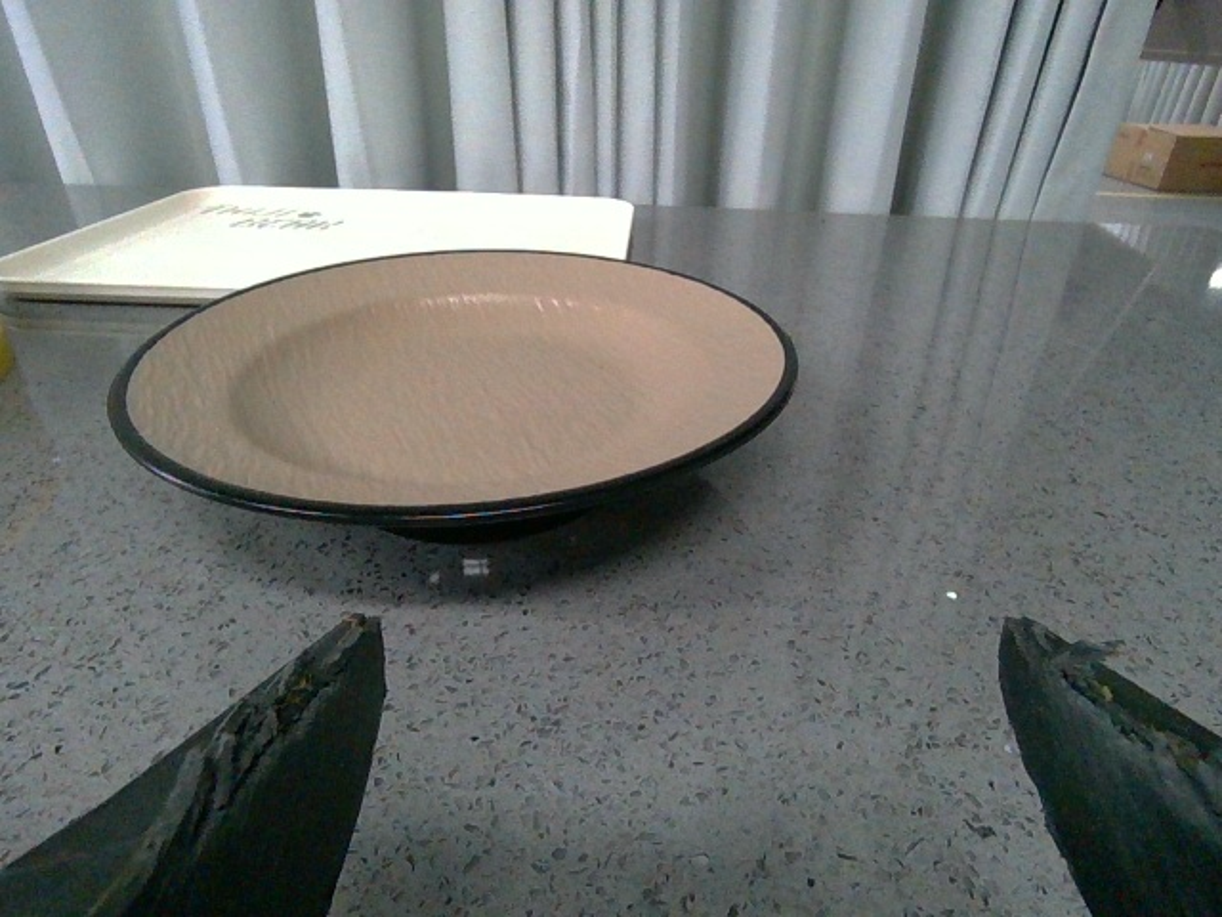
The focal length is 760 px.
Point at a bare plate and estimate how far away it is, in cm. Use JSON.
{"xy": [461, 373], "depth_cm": 30.8}
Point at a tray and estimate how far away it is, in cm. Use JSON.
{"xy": [308, 230], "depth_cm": 59.2}
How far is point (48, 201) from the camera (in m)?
0.683
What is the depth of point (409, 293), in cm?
33.5
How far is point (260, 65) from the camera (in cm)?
67.0
